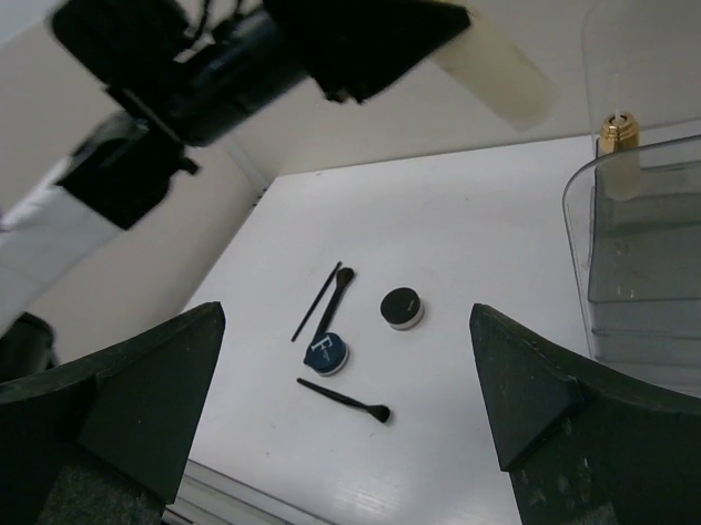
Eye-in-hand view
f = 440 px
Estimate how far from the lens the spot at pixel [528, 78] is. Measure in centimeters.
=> 29.4 centimeters
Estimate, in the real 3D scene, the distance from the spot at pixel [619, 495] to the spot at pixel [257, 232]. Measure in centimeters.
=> 101.0 centimeters
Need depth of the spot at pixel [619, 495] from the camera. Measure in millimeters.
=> 65 millimeters
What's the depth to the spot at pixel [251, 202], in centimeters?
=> 120.9 centimeters
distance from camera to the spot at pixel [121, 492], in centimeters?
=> 9.0 centimeters
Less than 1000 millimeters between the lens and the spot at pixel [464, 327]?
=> yes
